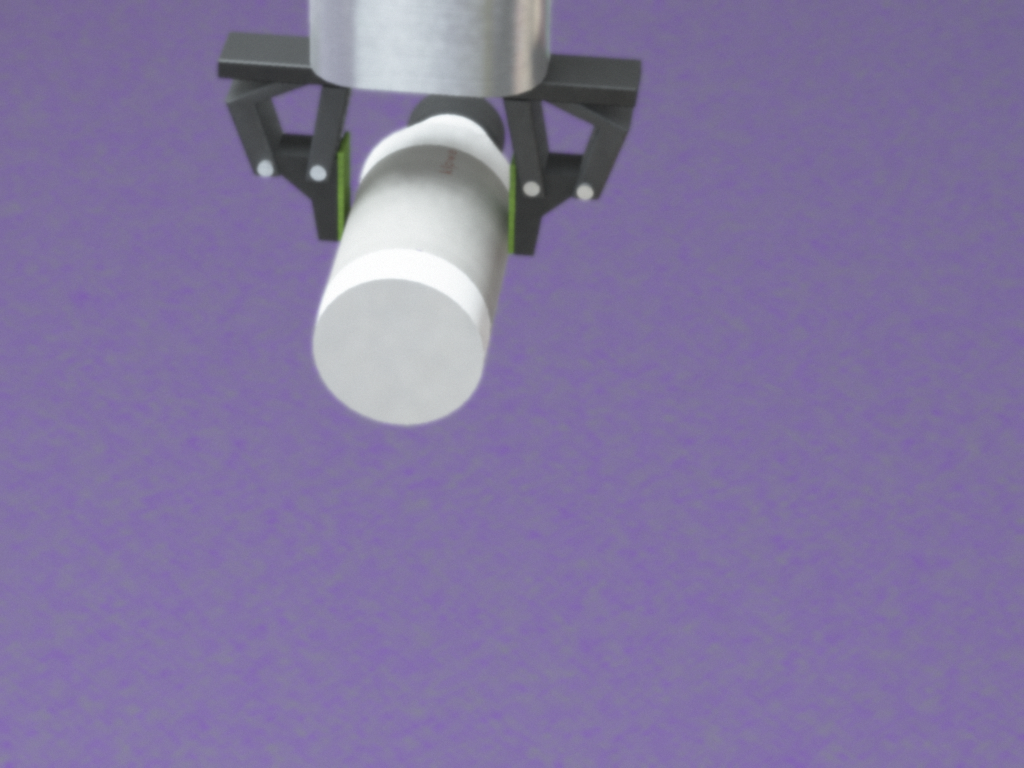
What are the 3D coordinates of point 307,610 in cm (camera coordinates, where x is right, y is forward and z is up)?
(-15.1, 261.3, -16.7)

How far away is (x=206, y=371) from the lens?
289.3 cm

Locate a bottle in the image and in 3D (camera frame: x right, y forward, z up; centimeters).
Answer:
(419,266), at (-2.5, 95.5, 3.2)

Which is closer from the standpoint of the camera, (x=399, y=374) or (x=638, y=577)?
(x=399, y=374)

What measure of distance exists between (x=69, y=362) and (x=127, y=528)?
9.79 inches

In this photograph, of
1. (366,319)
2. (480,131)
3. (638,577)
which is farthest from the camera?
(638,577)

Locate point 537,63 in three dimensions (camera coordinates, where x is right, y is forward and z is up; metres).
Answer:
(0.007, 0.967, 0.088)

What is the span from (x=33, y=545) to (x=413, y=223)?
1.752 meters

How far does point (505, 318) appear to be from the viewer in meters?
2.961

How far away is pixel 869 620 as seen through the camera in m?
2.601

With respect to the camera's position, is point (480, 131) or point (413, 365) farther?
point (480, 131)

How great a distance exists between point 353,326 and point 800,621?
167.2 cm

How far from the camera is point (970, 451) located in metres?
2.790

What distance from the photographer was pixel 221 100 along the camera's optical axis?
3291 mm

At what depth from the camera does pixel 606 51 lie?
11.066 ft

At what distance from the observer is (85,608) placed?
8.583 ft

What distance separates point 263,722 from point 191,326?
0.543 meters

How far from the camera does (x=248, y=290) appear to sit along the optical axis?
3.001m
